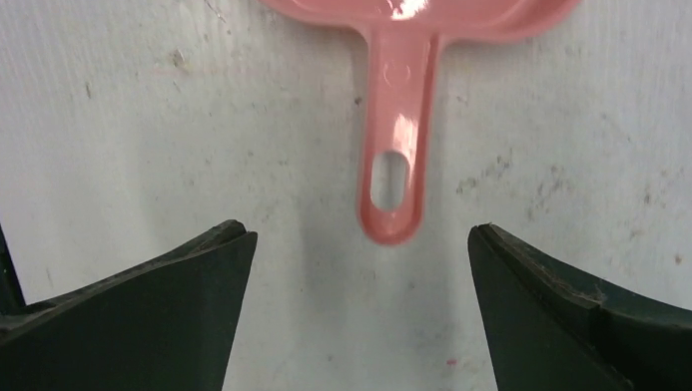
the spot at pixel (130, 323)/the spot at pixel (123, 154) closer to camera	the spot at pixel (130, 323)
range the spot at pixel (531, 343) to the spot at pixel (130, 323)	3.2 in
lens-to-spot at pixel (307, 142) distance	7.9 in
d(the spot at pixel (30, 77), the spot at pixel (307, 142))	4.9 in
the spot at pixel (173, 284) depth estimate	3.7 in
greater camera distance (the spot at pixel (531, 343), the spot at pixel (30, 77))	the spot at pixel (30, 77)
